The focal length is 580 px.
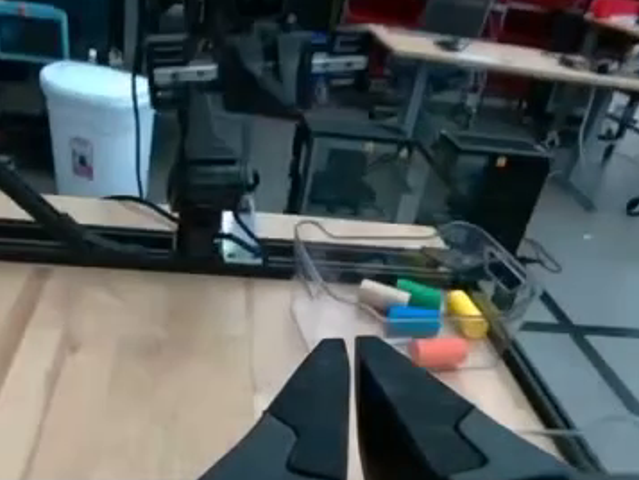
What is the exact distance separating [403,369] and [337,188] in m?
2.61

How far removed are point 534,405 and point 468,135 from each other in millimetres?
2184

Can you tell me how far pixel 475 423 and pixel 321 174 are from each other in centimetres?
257.4

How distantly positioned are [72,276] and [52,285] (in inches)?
1.09

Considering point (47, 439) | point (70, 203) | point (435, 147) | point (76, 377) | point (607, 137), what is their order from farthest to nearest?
point (607, 137), point (435, 147), point (70, 203), point (76, 377), point (47, 439)

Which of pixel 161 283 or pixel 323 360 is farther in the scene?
pixel 161 283

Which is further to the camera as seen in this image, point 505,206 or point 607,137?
point 607,137

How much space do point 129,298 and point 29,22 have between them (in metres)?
1.97

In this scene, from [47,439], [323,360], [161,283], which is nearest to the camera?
[323,360]

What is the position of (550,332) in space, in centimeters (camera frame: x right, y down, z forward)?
(92.7, 37.4, 237.6)

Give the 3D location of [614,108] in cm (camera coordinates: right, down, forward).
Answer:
(200.3, -89.0, 409.2)

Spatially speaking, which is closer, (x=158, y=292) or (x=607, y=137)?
(x=158, y=292)

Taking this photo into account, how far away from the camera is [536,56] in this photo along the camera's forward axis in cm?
341.3

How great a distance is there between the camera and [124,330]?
0.62 meters

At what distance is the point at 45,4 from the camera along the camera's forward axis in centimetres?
220.9

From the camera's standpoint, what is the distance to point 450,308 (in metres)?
0.74

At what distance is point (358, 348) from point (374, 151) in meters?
2.56

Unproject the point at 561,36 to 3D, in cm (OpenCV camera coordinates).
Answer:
(155.4, -130.7, 388.5)

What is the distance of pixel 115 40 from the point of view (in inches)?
92.47

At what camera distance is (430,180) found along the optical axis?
109.94 inches

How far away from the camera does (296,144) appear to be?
2609 mm

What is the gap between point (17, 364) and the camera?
541 millimetres

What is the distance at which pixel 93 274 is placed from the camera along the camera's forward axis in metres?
0.69
